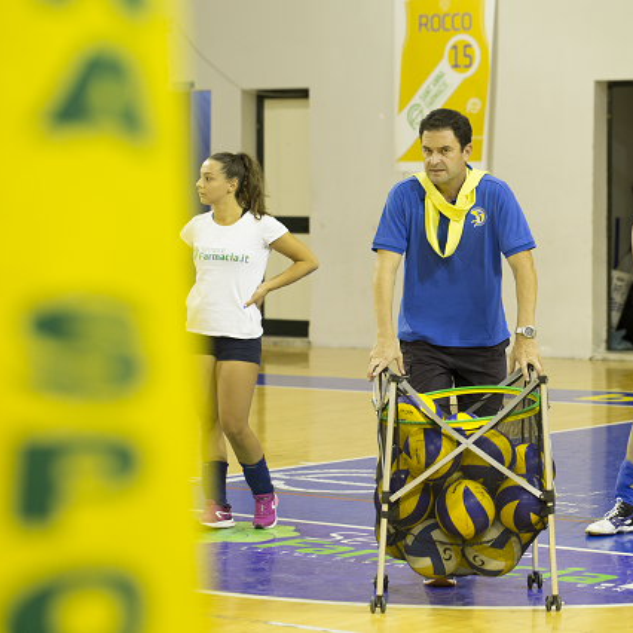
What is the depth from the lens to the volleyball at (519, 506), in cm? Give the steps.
Opposite edges: (523, 474), (523, 532)
True size across the line of sight ≈ 21.6 cm
Apparent size = 532 - 474 = 58 px
Focal length ≈ 2330 px
Depth = focal length × true size / apparent size = 2330 × 21.6 / 58 = 867.7 cm
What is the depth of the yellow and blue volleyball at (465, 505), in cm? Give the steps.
Opposite edges: (465, 478), (465, 539)
True size across the line of sight ≈ 22.8 cm
Apparent size = 539 - 478 = 61 px
Depth = focal length × true size / apparent size = 2330 × 22.8 / 61 = 870.9 cm
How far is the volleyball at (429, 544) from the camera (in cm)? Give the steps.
Opposite edges: (432, 518), (432, 578)
True size across the line of sight ≈ 22.4 cm
Apparent size = 578 - 518 = 60 px
Depth = focal length × true size / apparent size = 2330 × 22.4 / 60 = 869.9 cm
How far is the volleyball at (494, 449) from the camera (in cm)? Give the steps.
Opposite edges: (501, 432), (468, 478)
True size across the line of sight ≈ 21.6 cm
Apparent size = √((501 - 468)² + (478 - 432)²) = 57 px
Depth = focal length × true size / apparent size = 2330 × 21.6 / 57 = 882.9 cm
